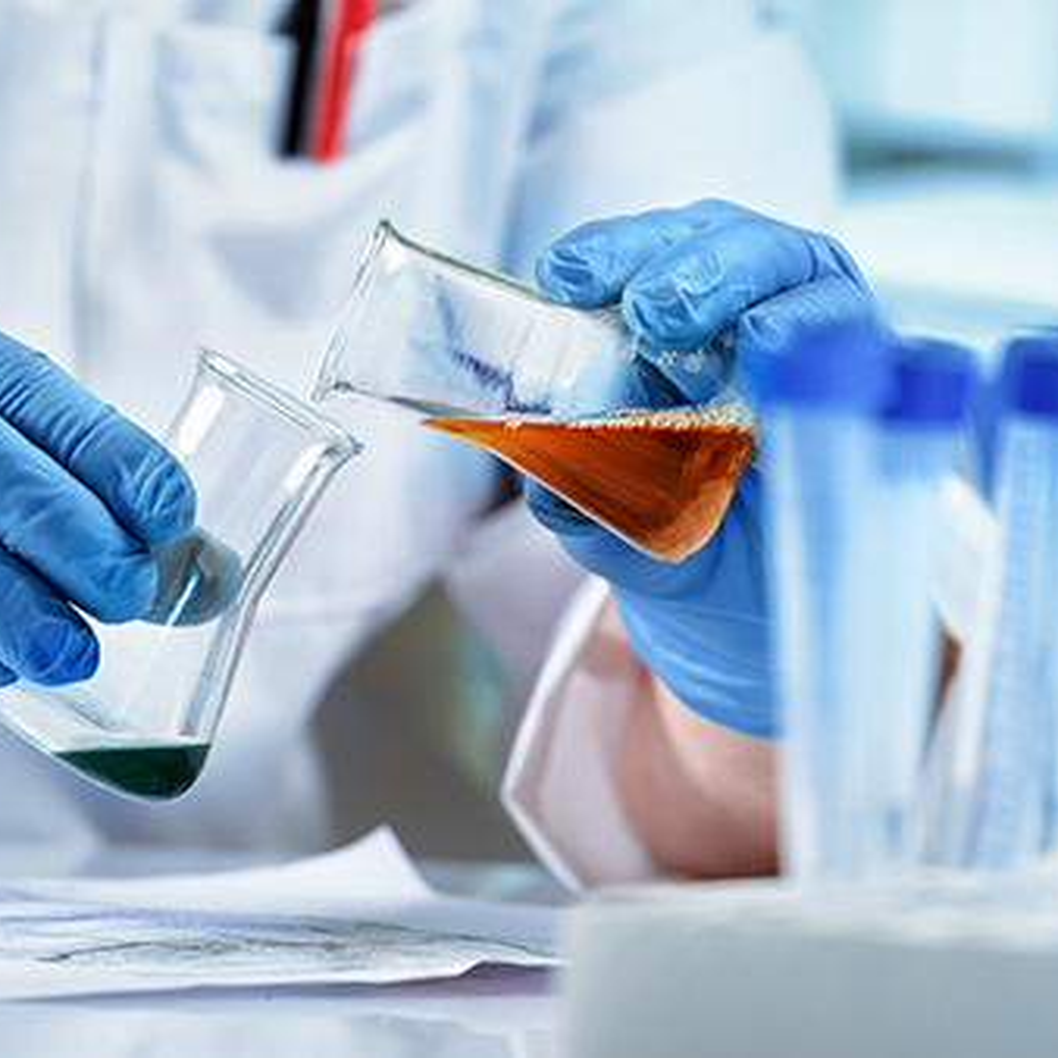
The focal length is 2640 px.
Looking through the camera, the glass beaker at column 195, row 590 is about 61 cm away.
The object referred to as the red liquid sample at column 630, row 467 is roughly 7 cm long.
Based on the photo, the length of the glass beaker at column 195, row 590 is estimated at 10 cm.
The photo places the red liquid sample at column 630, row 467 at a depth of 61 cm.
The distance separating the glass beaker at column 195, row 590 and the red liquid sample at column 630, row 467 is roughly 10 cm.
